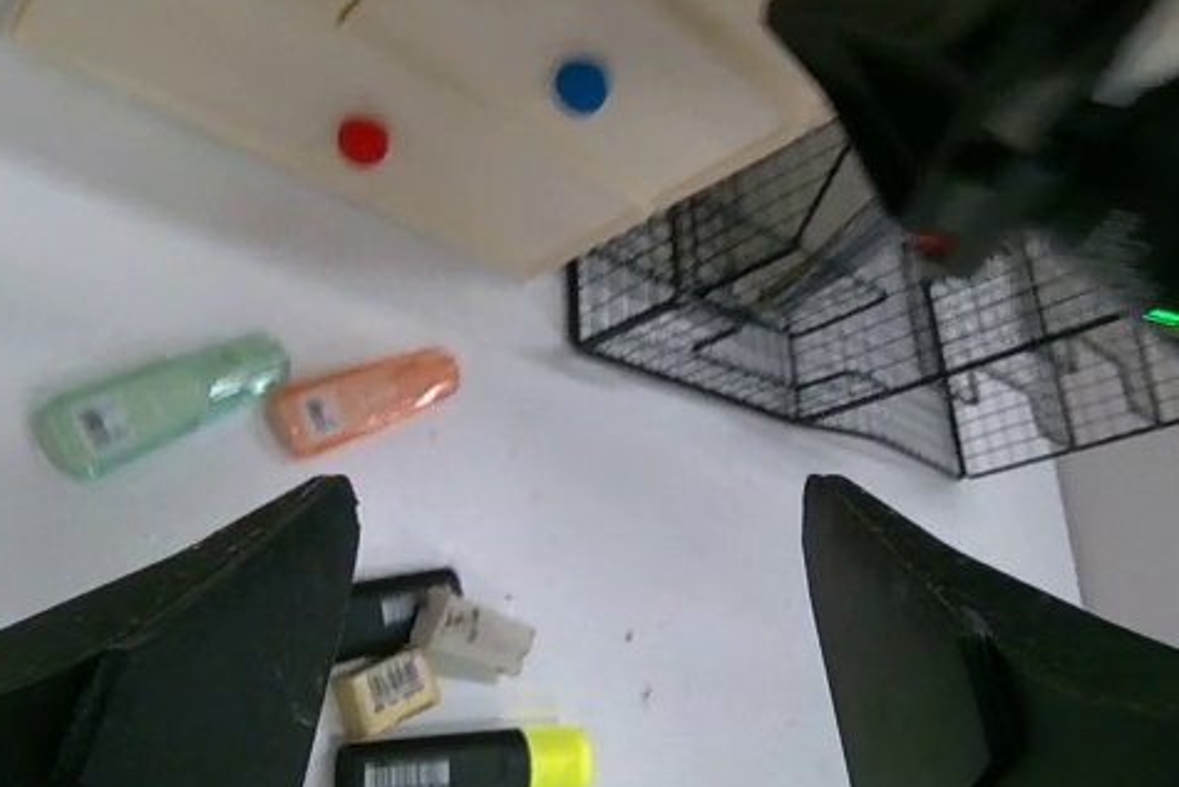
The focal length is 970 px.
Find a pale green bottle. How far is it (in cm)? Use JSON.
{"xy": [98, 425], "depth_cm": 28.9}
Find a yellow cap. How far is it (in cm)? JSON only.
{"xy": [562, 748], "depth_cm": 37.4}
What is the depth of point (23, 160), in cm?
30.9
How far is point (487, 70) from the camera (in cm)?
33.0
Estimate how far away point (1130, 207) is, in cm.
20.1
